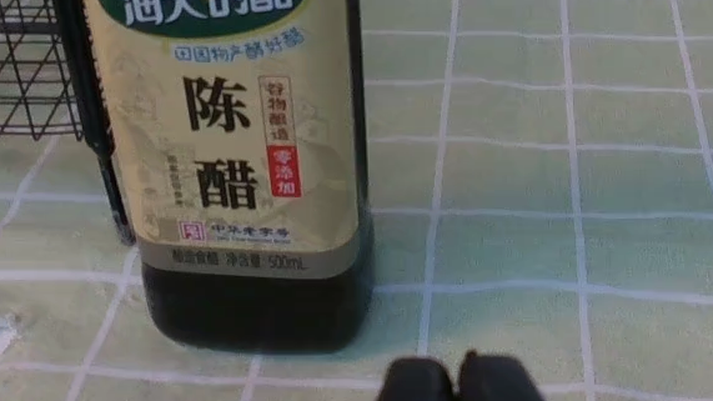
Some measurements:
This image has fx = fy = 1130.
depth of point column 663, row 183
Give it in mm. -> 410 mm from the camera.
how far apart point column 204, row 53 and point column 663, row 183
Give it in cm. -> I'd say 20.1 cm.
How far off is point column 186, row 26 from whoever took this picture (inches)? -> The depth is 10.9 in.
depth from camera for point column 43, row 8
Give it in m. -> It's about 0.520 m away.
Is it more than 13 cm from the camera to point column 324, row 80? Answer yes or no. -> yes
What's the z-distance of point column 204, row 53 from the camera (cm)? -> 28.0 cm from the camera.
